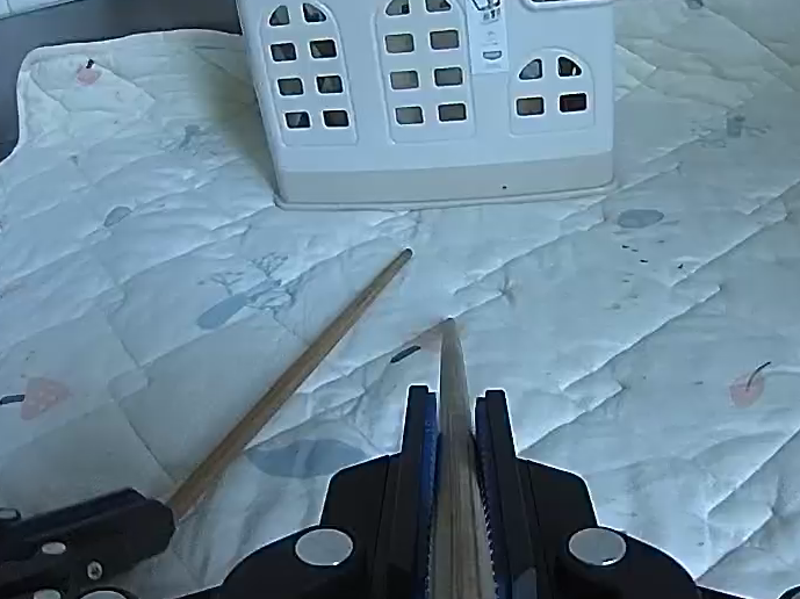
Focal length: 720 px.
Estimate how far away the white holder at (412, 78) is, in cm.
37.3
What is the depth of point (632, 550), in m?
0.078
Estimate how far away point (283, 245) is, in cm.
36.6
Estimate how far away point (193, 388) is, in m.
0.277
